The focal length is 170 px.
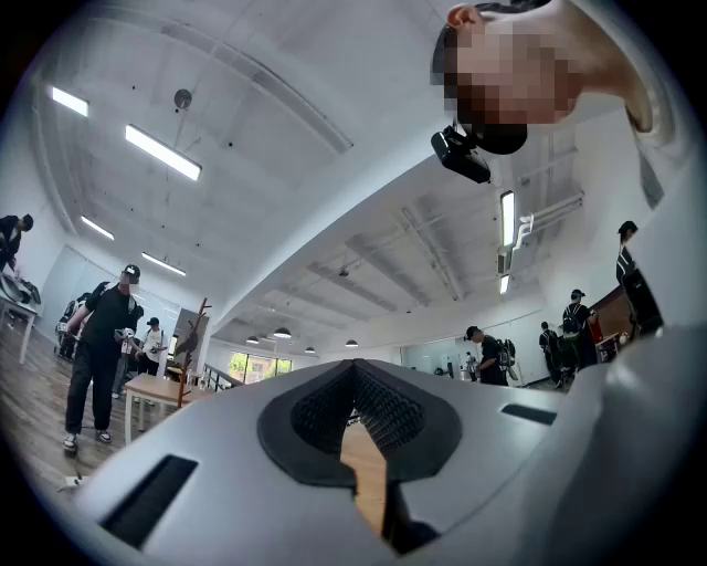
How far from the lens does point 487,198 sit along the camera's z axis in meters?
2.13

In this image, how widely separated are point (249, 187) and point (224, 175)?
42.7 cm

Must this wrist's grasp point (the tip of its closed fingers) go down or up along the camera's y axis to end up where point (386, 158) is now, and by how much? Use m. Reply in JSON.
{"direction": "up", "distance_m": 0.890}

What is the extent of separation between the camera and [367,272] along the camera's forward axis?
4.23 meters

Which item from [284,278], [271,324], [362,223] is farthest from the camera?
[271,324]

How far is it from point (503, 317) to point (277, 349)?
8.32 meters

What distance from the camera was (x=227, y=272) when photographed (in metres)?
3.96

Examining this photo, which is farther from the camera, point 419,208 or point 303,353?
point 303,353

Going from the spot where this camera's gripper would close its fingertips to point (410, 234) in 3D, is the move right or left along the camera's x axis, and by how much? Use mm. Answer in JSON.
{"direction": "right", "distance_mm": 1075}

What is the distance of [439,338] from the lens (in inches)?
206.90

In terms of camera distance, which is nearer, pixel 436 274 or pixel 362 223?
pixel 362 223

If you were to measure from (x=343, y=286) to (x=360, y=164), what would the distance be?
3.58m

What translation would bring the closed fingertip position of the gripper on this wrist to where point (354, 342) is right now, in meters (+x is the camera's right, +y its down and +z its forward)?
(0.033, 2.231, 5.937)

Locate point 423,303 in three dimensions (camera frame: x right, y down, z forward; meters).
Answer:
(2.458, 0.772, 5.528)

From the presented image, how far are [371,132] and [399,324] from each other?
19.747 ft

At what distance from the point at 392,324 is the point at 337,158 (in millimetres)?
5854

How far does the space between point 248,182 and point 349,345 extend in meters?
5.72

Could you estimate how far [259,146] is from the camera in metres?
1.64

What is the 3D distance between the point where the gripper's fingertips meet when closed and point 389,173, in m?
1.06

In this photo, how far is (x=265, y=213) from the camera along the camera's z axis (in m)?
2.58

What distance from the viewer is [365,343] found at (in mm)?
6590

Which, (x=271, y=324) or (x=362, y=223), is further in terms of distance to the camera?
(x=271, y=324)

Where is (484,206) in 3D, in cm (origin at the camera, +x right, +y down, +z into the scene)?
(223.1, -127.9, 226.8)

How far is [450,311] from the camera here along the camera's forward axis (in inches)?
211.69

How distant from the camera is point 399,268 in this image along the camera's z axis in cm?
400.7

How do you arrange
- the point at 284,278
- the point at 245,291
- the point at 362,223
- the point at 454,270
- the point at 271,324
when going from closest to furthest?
1. the point at 362,223
2. the point at 284,278
3. the point at 245,291
4. the point at 454,270
5. the point at 271,324

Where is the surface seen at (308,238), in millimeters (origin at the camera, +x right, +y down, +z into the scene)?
(-343, -335, 1251)
